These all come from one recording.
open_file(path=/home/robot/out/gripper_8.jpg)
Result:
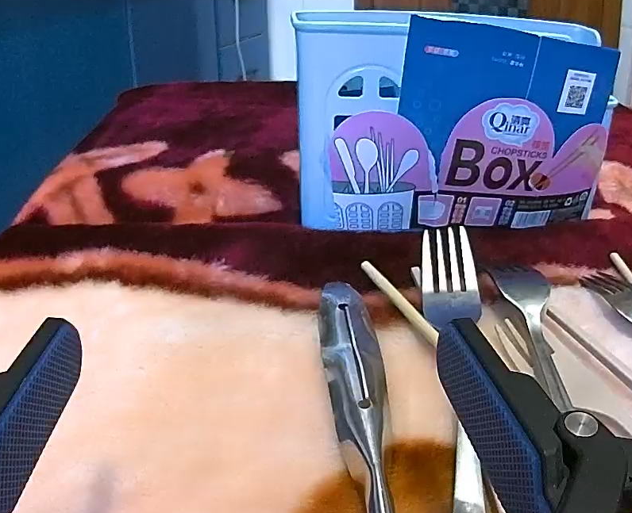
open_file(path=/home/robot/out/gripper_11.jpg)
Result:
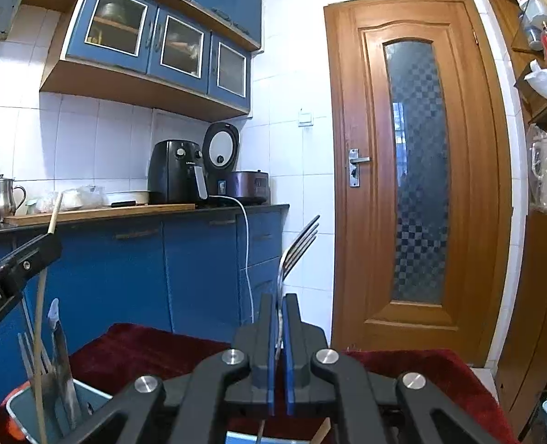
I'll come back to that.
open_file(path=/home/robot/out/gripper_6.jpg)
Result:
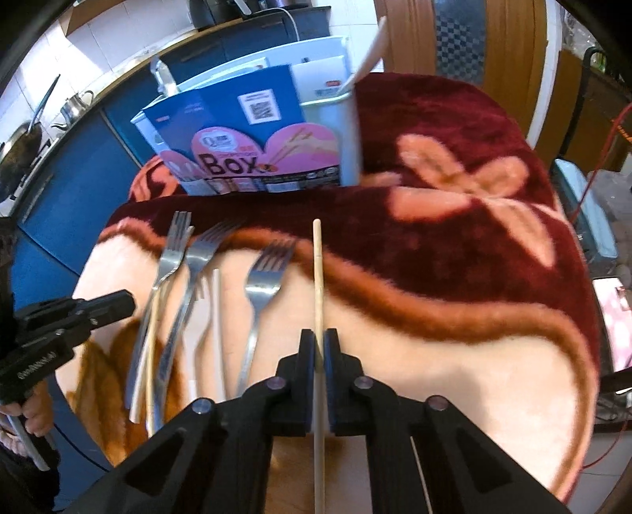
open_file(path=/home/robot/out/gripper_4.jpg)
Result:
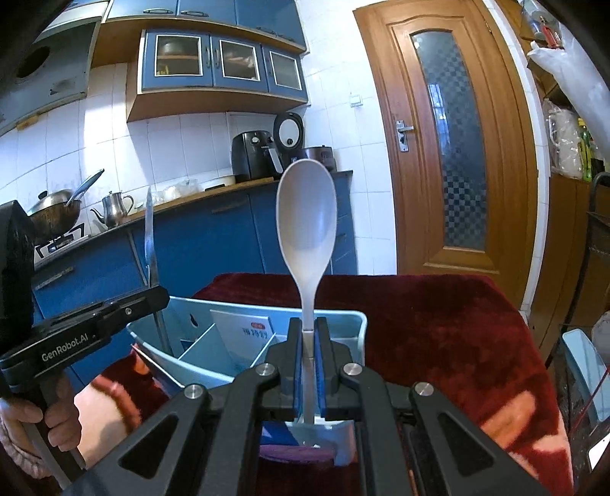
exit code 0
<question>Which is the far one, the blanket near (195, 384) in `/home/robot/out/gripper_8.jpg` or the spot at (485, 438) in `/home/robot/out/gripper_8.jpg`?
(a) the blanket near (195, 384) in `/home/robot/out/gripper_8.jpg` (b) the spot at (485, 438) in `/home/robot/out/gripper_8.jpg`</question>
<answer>a</answer>
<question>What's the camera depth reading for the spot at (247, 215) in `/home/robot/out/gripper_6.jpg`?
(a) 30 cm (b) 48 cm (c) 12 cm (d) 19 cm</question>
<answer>d</answer>
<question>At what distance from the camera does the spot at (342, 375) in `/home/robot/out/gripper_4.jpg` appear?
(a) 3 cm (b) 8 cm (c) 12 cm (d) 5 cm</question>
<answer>b</answer>
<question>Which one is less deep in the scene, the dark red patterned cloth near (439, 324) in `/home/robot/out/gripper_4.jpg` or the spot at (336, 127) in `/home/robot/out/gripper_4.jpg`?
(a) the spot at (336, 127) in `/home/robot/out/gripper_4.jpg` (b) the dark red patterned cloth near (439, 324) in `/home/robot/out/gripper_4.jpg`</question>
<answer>b</answer>
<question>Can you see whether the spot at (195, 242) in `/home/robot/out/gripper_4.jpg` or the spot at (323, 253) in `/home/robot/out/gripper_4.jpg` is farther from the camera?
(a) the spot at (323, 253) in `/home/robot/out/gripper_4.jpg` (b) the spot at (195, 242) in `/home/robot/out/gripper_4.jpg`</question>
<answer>b</answer>
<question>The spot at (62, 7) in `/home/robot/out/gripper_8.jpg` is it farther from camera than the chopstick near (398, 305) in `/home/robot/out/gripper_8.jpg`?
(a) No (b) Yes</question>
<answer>b</answer>
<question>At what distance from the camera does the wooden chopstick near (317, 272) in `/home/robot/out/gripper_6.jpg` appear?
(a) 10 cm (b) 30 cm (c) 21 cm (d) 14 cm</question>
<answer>d</answer>
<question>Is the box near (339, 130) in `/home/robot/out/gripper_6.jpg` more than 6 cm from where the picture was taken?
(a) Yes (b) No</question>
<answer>a</answer>
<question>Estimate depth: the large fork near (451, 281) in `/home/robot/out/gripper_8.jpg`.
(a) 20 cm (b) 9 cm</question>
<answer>a</answer>
